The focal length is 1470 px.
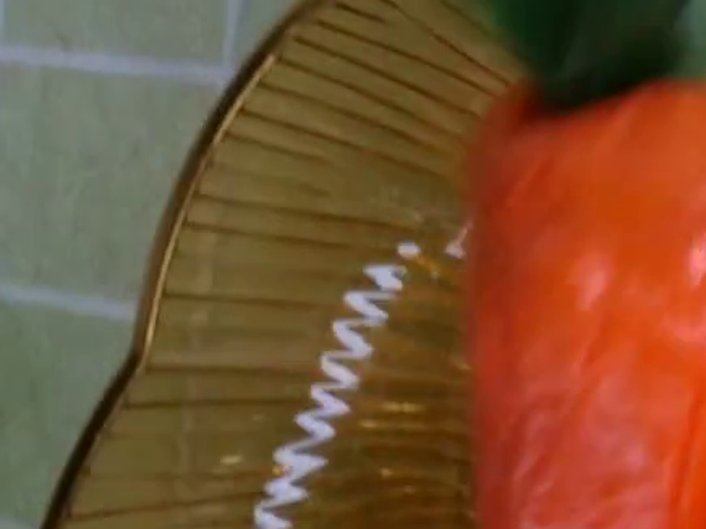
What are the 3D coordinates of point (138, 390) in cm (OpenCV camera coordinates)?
(-2.8, 1.7, 19.4)

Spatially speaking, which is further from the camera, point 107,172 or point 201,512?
point 107,172

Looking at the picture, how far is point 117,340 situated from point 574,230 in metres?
0.11

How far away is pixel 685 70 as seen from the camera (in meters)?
0.16

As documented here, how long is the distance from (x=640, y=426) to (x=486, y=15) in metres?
0.06

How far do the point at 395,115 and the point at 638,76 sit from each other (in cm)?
3.8

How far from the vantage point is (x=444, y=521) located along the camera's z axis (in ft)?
0.68

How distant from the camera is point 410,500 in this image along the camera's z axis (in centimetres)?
20.7

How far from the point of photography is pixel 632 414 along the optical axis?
0.14 m

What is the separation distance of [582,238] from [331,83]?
50 mm

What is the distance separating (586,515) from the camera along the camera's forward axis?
5.68 inches

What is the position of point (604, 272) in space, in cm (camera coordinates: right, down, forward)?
(2.5, 0.1, 14.5)

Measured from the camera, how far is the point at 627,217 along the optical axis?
0.14 meters

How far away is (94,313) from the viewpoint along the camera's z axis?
0.793 feet

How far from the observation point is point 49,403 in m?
0.25

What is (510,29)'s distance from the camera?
6.63 inches

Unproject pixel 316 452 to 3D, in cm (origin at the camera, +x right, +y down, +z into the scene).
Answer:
(-0.5, 2.6, 20.4)

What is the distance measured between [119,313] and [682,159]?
0.12 m

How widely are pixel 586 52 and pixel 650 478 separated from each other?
0.158ft
